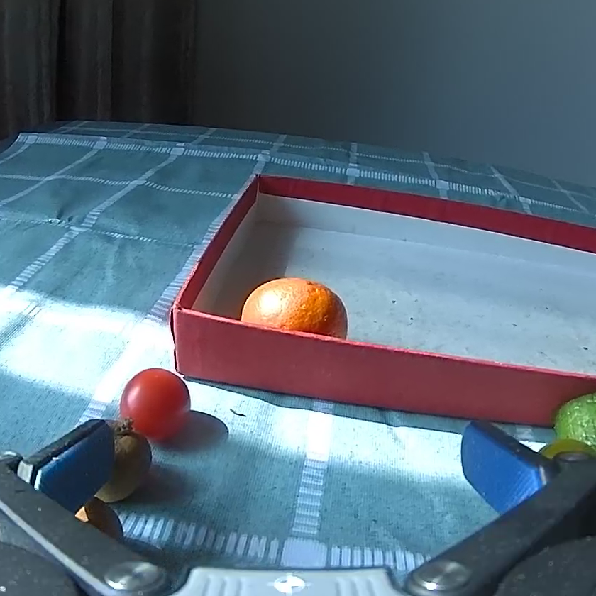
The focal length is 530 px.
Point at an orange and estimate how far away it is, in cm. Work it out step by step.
Position in the image: (296, 304)
Edges: (248, 297), (345, 311)
Size in pixels = √((345 - 248)² + (311 - 297)²) = 98 px
Real size ≈ 4.0 cm
Distance from the camera = focal length × real size / size in pixels = 530 × 4.0 / 98 = 21.6 cm
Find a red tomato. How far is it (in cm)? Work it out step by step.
Position in the image: (158, 401)
Edges: (128, 384), (185, 422)
Size in pixels = √((185 - 128)² + (422 - 384)²) = 69 px
Real size ≈ 2.5 cm
Distance from the camera = focal length × real size / size in pixels = 530 × 2.5 / 69 = 19.2 cm
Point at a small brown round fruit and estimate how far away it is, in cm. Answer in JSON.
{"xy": [130, 448], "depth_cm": 15.7}
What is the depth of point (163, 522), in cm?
15.4
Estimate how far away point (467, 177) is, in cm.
56.1
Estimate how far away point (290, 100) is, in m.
1.222
